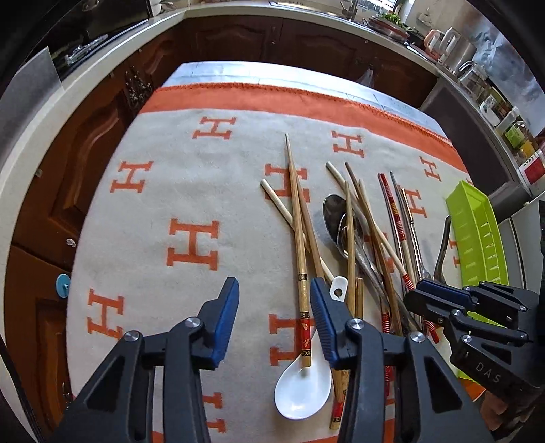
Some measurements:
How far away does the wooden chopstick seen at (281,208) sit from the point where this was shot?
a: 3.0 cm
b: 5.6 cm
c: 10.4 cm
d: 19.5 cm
d
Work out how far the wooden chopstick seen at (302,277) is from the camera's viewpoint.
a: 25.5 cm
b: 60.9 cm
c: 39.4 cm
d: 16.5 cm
d
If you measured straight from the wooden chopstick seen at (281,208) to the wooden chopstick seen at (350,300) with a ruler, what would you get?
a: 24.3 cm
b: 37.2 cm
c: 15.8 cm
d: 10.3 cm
d
